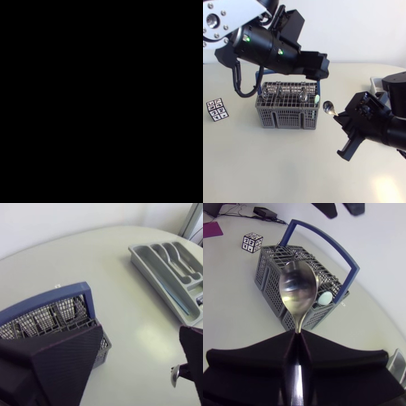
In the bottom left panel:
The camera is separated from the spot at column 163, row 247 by 56.1 cm.
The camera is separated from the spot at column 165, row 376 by 33.5 cm.
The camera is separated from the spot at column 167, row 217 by 90.3 cm.
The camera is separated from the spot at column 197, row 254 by 66.8 cm.
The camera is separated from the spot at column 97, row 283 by 49.6 cm.
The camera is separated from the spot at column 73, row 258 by 55.9 cm.
